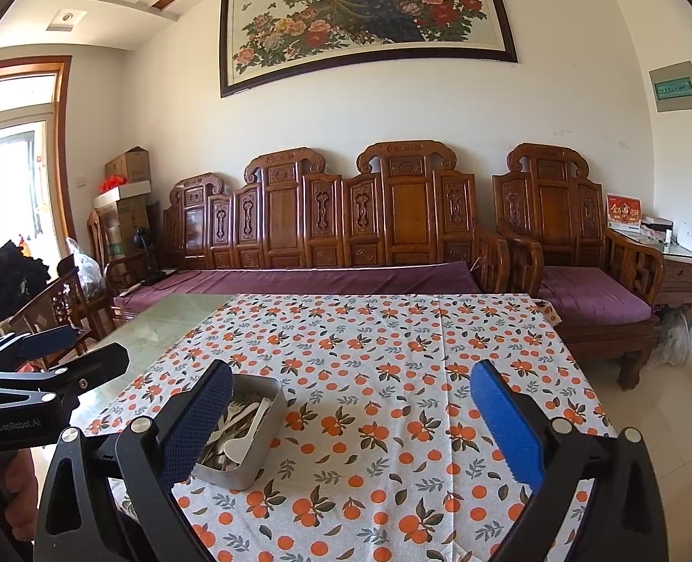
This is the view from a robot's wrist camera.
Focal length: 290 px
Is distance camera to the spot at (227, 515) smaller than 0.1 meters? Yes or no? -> No.
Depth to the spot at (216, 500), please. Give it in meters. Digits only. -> 0.296
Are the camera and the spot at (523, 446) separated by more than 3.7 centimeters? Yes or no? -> Yes.
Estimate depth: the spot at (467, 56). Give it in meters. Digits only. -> 1.133
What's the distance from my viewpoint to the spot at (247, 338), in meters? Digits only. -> 0.728
